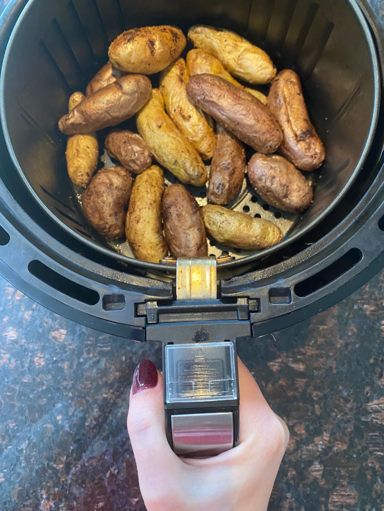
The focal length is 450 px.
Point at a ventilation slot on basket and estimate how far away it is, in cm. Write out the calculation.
Location: (63, 284)
Edges: (28, 265), (98, 302)
Size in the image = sqrt((98 - 28)^2 + (302 - 265)^2) = 79 px
Real size ≈ 4.4 cm
Distance from the camera = focal length * real size / size in the image = 450 * 4.4 / 79 = 25.1 cm
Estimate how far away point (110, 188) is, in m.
0.318
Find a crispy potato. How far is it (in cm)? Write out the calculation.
Location: (295, 122)
Edges: (279, 73), (310, 170)
Size in the image = sqrt((310 - 279)^2 + (170 - 73)^2) = 102 px
Real size ≈ 7.5 cm
Distance from the camera = focal length * real size / size in the image = 450 * 7.5 / 102 = 33.1 cm
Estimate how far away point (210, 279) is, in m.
0.232
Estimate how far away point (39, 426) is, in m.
0.323
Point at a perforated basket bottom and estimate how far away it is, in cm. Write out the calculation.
Location: (238, 204)
Edges: (80, 206), (301, 215)
Size in the image = sqrt((301 - 80)^2 + (215 - 206)^2) = 221 px
Real size ≈ 17.4 cm
Distance from the camera = focal length * real size / size in the image = 450 * 17.4 / 221 = 35.4 cm
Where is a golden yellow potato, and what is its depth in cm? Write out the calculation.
Location: (185, 108)
Edges: (167, 68), (207, 159)
Size in the image = sqrt((207 - 167)^2 + (159 - 68)^2) = 99 px
Real size ≈ 7.5 cm
Distance from the camera = focal length * real size / size in the image = 450 * 7.5 / 99 = 34.1 cm
